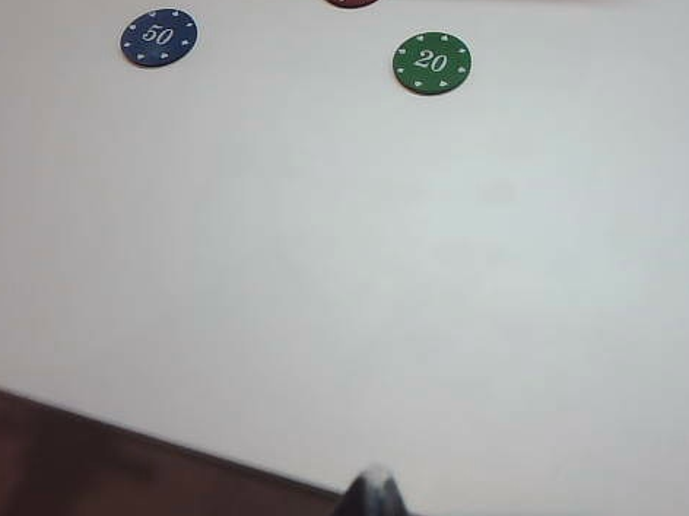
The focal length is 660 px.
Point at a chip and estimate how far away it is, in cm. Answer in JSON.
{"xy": [159, 35], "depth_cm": 34.4}
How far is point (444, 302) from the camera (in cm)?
26.6
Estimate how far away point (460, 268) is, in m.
0.273
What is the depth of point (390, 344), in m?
0.258
